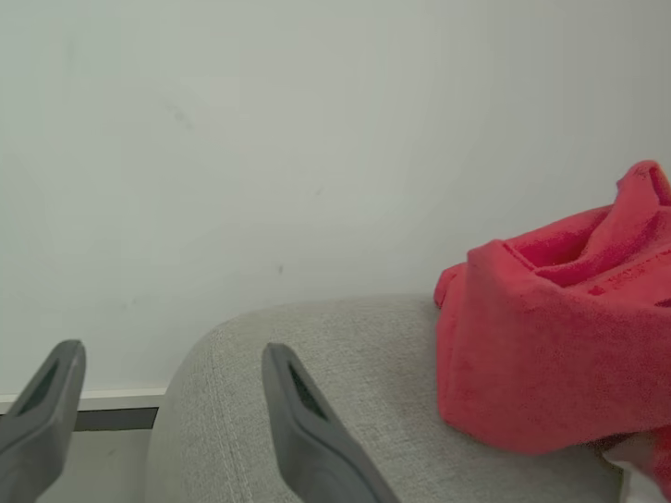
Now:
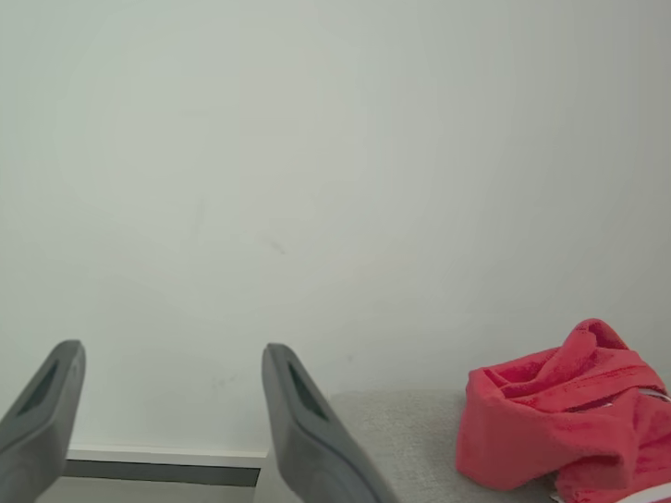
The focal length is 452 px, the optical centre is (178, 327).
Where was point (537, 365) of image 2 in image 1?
[577, 236]
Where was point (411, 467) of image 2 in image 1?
[367, 417]
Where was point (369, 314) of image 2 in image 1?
[296, 209]
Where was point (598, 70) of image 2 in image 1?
out of view
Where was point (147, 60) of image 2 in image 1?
out of view
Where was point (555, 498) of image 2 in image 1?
[620, 465]
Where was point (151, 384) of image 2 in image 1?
[21, 313]
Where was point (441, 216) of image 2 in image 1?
[388, 69]
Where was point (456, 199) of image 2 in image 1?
[408, 43]
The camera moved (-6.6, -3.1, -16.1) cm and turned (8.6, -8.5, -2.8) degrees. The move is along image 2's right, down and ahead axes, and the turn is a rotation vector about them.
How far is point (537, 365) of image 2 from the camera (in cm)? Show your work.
Match in image 1: (577, 236)
Lens distortion: too large to triangulate
Depth ≈ 32.6 cm
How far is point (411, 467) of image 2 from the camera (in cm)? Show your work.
Match in image 1: (367, 417)
Lens distortion: small
Without the rotation = (367, 417) rotated by (-8.6, 8.5, 2.8) degrees = (456, 513)
Disparity in y = 513 - 467 = 46 px
Pixels from centre = 513 - 327 = 186 px
Depth = (focal length * move down - pixels from centre * move ahead) / disparity = (452 * (-3.1) - 186 * (-16.1)) / 46 = (-1401.2 - (-2994.6)) / 46 = 1593.4 / 46 = 34.6 cm
